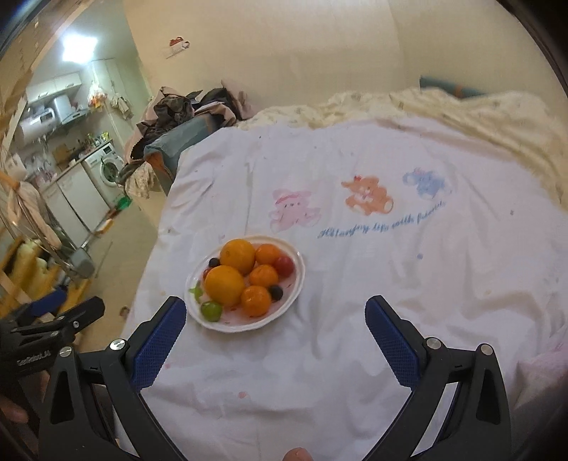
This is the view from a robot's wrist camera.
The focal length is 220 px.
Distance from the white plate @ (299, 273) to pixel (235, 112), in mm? Looks like 1309 mm.
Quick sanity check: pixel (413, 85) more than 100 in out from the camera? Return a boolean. False
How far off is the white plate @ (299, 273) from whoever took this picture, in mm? Roughly 322 mm from the viewpoint.
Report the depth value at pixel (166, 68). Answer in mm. I'd estimate 1222 mm.
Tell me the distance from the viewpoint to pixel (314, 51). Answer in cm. About 119 cm.
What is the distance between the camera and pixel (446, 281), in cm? Roughly 24 cm from the viewpoint.
